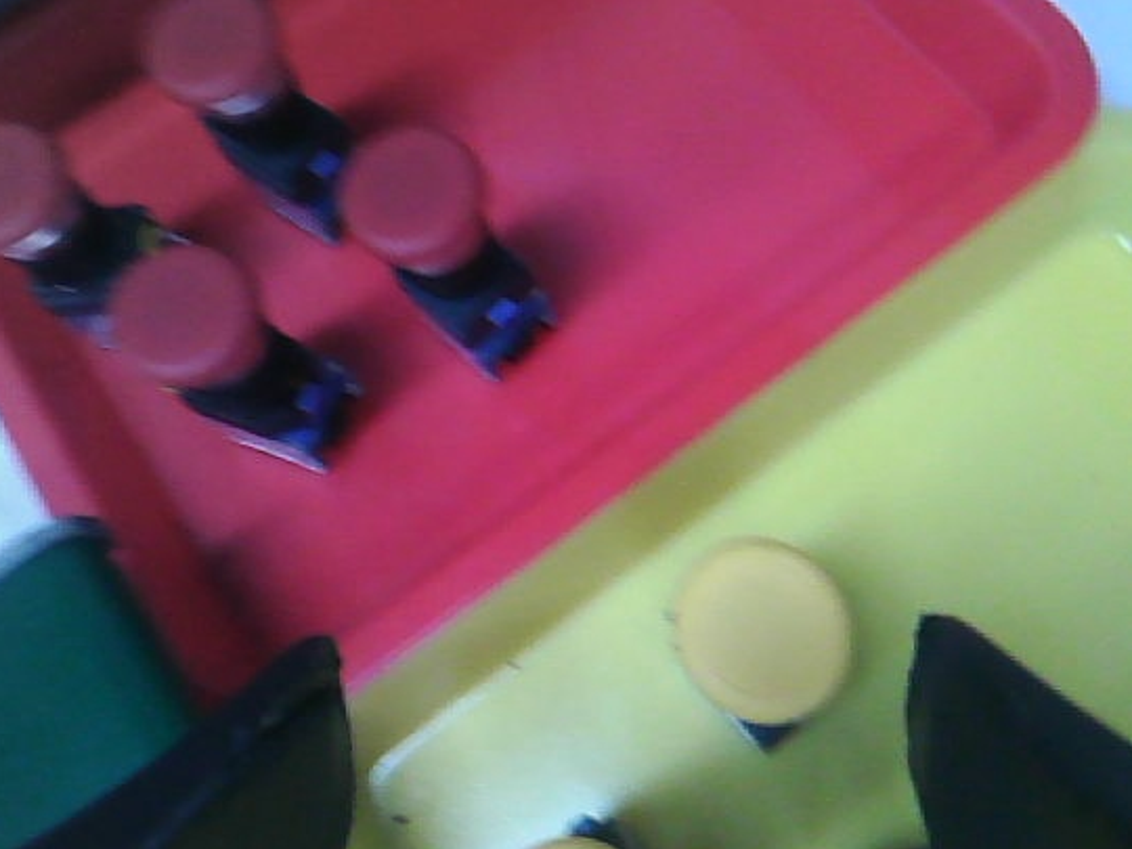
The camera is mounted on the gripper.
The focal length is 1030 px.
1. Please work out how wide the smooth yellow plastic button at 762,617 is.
~3.9 centimetres.
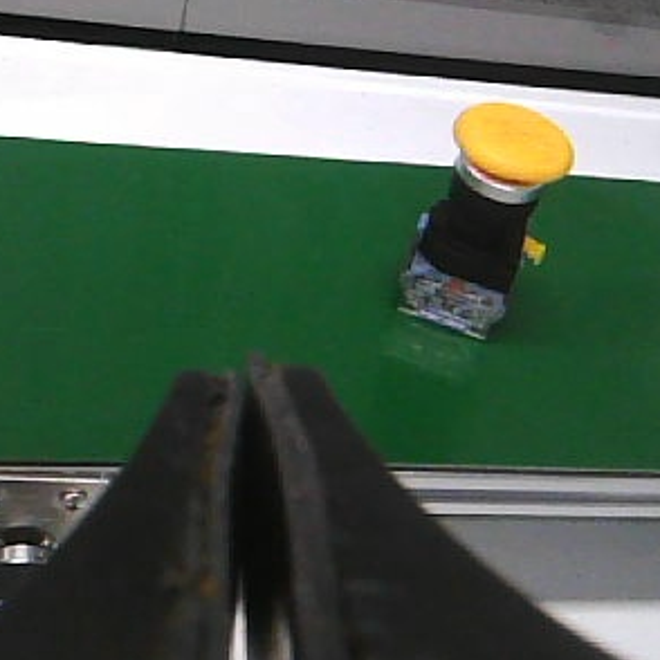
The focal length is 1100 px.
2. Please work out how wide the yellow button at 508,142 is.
~3.8 centimetres.
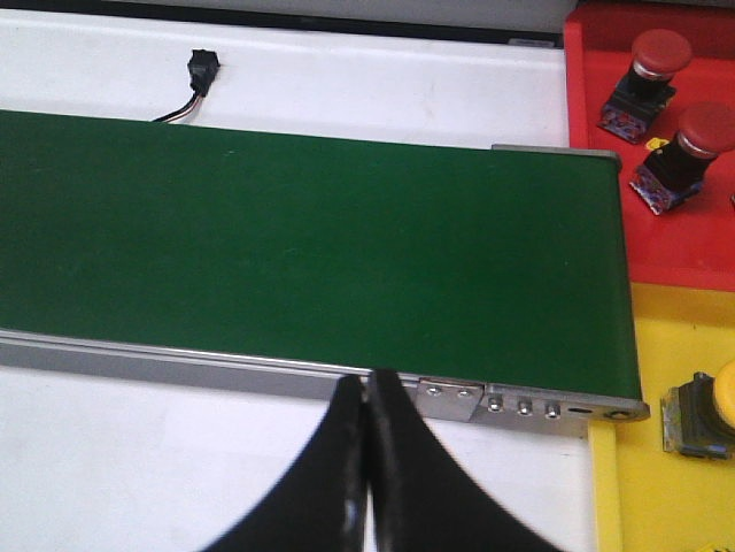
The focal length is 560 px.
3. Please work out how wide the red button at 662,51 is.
~3.7 centimetres.
